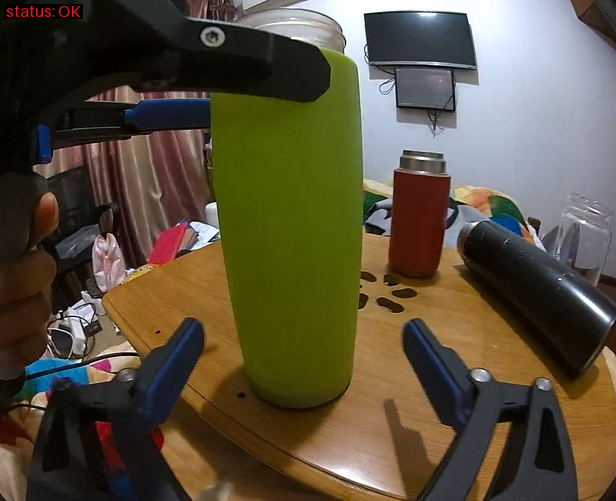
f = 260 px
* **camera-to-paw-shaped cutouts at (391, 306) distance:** 8 in
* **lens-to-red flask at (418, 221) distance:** 9 in
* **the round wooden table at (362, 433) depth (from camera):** 4 in
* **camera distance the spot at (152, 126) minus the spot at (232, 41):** 3 in
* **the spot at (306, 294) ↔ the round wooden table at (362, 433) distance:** 3 in
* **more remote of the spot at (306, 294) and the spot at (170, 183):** the spot at (170, 183)
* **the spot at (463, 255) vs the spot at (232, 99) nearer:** the spot at (232, 99)
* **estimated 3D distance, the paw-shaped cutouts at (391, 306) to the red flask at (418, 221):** 3 in
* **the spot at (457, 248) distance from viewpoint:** 10 in
